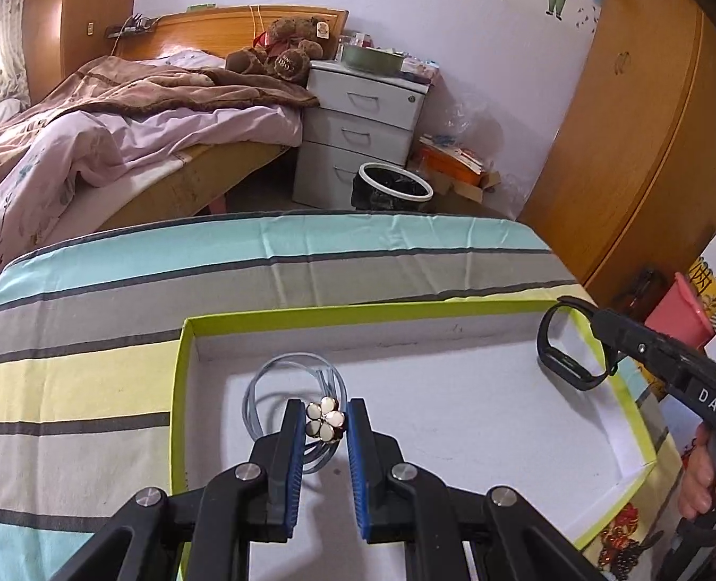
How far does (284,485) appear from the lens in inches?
2.70

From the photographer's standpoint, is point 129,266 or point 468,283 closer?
point 129,266

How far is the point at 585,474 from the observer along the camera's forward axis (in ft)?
0.50

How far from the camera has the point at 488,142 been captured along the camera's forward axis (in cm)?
133.1

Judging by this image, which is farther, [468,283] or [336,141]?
[336,141]

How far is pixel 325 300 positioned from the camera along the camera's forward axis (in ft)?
0.69

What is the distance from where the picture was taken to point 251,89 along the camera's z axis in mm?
828

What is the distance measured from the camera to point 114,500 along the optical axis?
0.300 feet

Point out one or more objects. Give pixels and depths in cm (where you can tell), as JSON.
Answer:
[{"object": "band", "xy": [568, 346]}, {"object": "wooden wardrobe", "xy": [650, 139]}, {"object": "black bin", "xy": [393, 187]}, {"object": "flower-shaped pendant", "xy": [325, 419], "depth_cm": 11.5}, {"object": "bed", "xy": [92, 129], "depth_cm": 36.5}, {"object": "striped cloth", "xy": [118, 293], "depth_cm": 17.3}]

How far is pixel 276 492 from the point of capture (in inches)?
2.64

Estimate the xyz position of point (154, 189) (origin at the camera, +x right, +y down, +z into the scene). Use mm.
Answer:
(-404, -218, 550)

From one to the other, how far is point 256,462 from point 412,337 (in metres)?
0.13

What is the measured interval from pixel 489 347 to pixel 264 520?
19.1 centimetres

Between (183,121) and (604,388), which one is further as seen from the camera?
(183,121)

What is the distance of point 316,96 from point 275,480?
115.6 centimetres

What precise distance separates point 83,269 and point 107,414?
0.406 ft

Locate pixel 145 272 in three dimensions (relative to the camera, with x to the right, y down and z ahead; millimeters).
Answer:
(-144, -15, 189)

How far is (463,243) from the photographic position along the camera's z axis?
0.995ft
